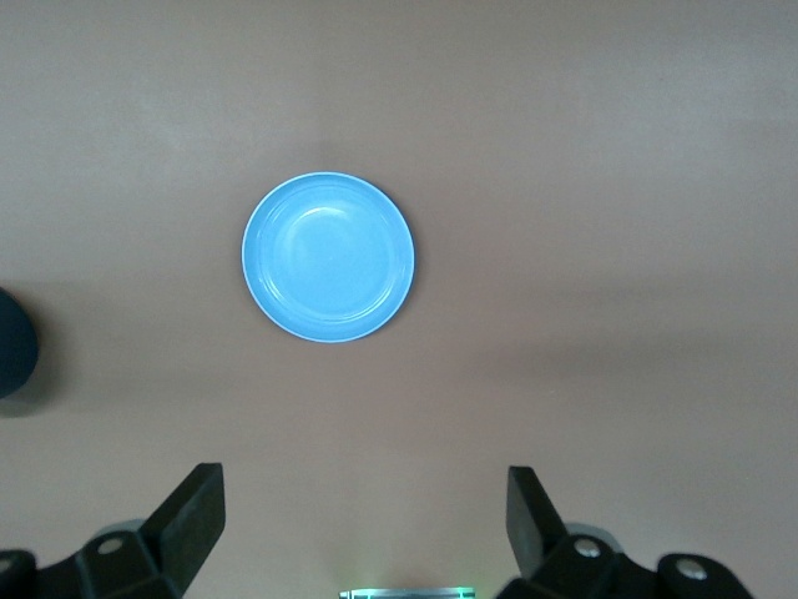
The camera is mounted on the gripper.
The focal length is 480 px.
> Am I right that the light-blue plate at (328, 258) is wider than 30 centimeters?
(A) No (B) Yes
(A)
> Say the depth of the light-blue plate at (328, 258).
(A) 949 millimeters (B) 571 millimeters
(B)
